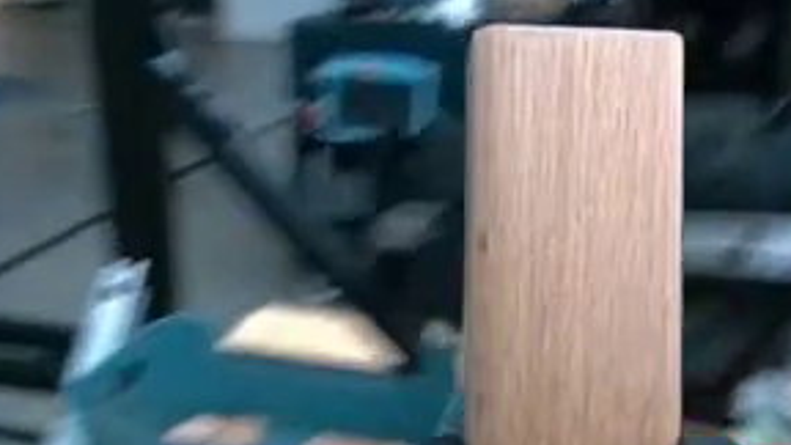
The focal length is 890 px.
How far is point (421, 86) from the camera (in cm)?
243.5
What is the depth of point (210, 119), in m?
0.52
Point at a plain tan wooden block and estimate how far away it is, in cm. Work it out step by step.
Location: (578, 92)
Edge pixels: (465, 360), (679, 362)
Size in pixels = √((679 - 465)² + (362 - 360)²) = 214 px
Real size ≈ 2.3 cm
Depth = focal length · real size / size in pixels = 890 · 2.3 / 214 = 9.6 cm
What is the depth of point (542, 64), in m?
0.10
